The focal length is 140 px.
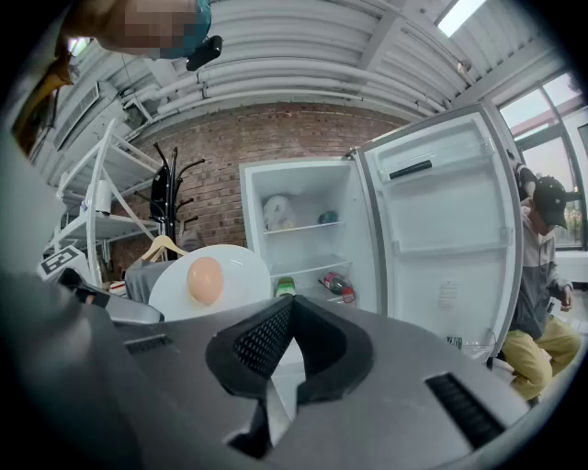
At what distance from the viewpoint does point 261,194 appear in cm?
67.4

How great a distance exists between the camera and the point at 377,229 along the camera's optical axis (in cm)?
44.5

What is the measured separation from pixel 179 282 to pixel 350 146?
1527 millimetres

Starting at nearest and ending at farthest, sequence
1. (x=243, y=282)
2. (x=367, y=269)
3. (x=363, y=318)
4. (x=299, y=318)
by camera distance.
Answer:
1. (x=363, y=318)
2. (x=299, y=318)
3. (x=243, y=282)
4. (x=367, y=269)

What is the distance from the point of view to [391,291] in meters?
0.405

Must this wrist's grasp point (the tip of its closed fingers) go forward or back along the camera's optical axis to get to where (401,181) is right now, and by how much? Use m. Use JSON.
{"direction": "forward", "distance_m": 0.224}

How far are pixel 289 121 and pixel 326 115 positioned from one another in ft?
1.331

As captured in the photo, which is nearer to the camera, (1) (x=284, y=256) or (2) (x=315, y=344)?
(2) (x=315, y=344)

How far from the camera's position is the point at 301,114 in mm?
1143

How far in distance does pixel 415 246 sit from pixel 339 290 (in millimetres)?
399

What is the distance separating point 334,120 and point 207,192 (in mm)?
1411

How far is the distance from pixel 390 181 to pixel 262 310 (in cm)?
45.9

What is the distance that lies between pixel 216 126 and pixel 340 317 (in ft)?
5.582

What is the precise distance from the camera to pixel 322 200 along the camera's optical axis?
89.1 centimetres

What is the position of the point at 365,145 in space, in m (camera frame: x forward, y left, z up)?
(0.426, -0.258, 0.318)

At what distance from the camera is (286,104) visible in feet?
3.740

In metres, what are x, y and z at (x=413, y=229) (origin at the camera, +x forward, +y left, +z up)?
(0.334, -0.351, 0.010)

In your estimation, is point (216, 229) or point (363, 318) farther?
point (216, 229)

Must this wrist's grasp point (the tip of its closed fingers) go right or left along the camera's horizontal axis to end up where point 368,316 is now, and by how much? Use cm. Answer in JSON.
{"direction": "right", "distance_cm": 5.1}

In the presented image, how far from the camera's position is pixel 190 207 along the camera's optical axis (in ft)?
3.314

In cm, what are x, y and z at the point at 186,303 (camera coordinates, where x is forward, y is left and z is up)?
(12.1, 12.0, -7.9)

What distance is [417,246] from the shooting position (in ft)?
1.079

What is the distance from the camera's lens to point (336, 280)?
0.657m

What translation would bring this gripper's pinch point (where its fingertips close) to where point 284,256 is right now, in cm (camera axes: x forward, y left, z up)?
(78.9, 5.9, -10.4)

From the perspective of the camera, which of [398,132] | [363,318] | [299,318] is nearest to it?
[363,318]

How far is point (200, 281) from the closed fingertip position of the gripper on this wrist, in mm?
89

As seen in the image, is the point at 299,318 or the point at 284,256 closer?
the point at 299,318
